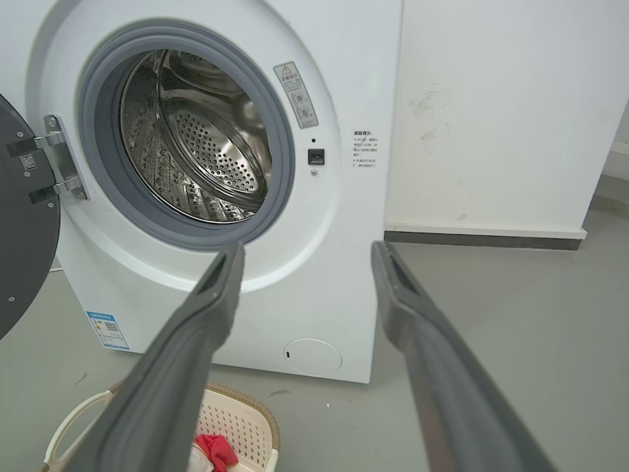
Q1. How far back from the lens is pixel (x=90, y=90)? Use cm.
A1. 44.4cm

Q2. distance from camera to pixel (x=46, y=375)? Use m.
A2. 0.706m

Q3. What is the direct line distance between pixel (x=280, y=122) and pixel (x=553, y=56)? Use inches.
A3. 32.1in

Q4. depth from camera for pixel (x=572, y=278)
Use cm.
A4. 94.4cm

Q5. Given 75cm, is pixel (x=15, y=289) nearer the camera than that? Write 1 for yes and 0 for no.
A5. 1

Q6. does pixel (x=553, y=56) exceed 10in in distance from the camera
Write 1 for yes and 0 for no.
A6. 1

